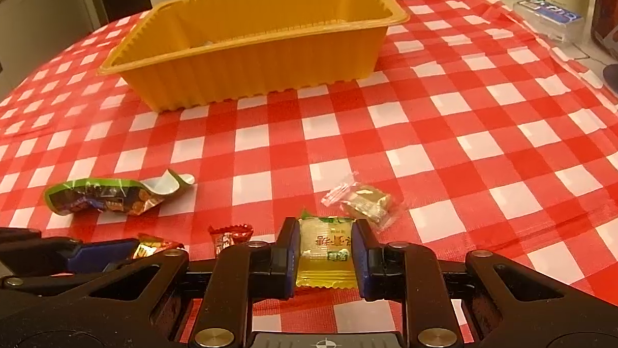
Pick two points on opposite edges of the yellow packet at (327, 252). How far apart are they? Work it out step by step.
Real size ~ 2.7 cm
Edges: (326, 288), (330, 216)
Size in pixels = sqrt((330 - 326)**2 + (288 - 216)**2) = 72 px
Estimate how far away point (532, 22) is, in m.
0.40
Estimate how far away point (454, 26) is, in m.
0.43
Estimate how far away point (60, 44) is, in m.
2.31
